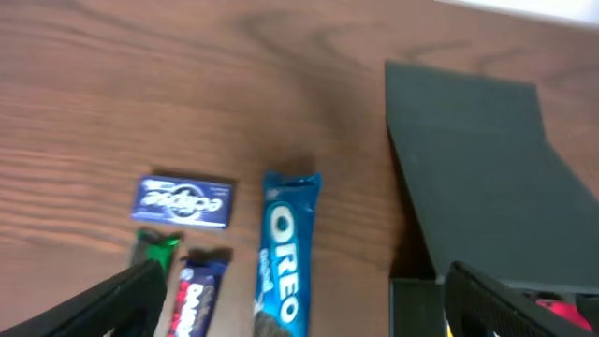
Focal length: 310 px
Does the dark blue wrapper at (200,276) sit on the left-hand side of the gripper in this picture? yep
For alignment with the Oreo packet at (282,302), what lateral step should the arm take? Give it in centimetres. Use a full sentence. The arm's lateral step to align the jaws with the Oreo packet at (282,302) is 1.4 cm left.
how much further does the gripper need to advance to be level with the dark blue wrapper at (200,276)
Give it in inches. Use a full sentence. The axial distance from the jaws to the dark blue wrapper at (200,276) is 4.3 in.
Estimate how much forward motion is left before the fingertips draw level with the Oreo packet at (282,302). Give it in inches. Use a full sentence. Looking down the gripper's axis, the fingertips are behind the Oreo packet at (282,302) by 3.4 in.
